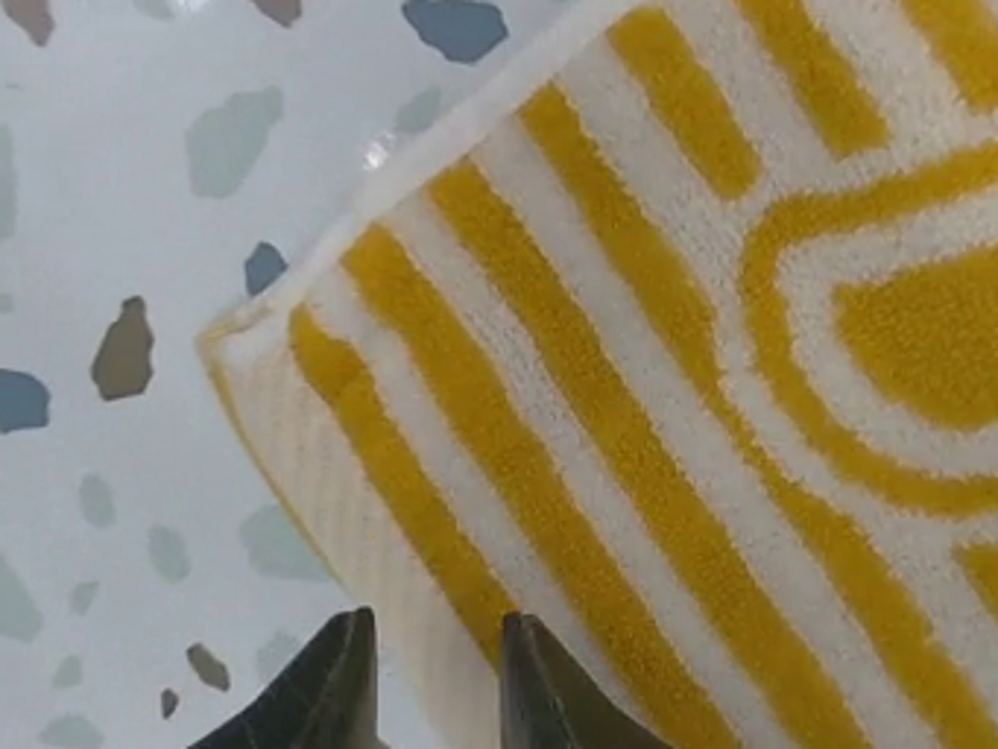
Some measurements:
The forward distance from the fingertips along the gripper's axis to the yellow-and-white striped towel at x=894, y=314 is 4 cm.
Relative to the end effector, the yellow-and-white striped towel at x=894, y=314 falls on the right.
